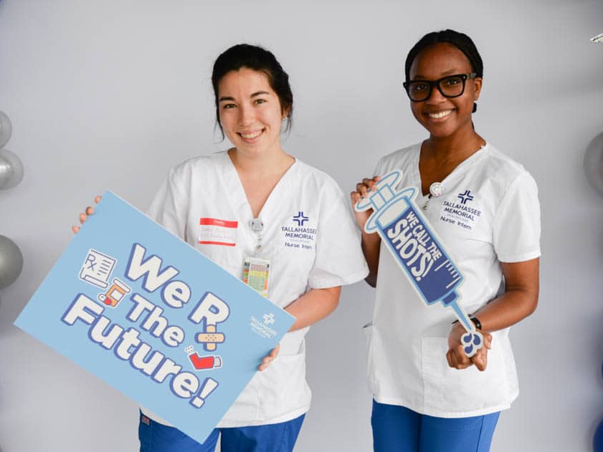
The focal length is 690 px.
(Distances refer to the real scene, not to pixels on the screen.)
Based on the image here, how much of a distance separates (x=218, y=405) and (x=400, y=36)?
1.50 metres

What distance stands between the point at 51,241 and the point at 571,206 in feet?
6.38

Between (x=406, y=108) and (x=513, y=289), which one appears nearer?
(x=513, y=289)

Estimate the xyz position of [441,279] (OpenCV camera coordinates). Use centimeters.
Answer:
(34, 13, 165)

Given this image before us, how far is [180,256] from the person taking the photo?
1.62m

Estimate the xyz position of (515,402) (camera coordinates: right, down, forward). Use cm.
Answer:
(82, 67, 261)

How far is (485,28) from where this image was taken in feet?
8.17

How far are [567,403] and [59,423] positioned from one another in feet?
6.38

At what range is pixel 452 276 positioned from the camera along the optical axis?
1.64 meters

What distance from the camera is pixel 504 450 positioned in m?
2.64

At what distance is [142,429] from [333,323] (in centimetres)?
92

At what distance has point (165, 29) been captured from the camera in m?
2.54

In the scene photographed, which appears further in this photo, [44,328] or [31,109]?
[31,109]

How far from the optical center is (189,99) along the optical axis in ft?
8.41

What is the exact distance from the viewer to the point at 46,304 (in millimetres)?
1635

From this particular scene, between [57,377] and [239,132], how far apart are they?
144 cm

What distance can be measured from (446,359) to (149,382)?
751 mm

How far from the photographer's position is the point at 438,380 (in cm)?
179

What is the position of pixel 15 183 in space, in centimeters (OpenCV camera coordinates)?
(-101, -15, 247)

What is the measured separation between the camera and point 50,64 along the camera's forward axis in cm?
257

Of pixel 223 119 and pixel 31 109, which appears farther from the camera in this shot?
pixel 31 109
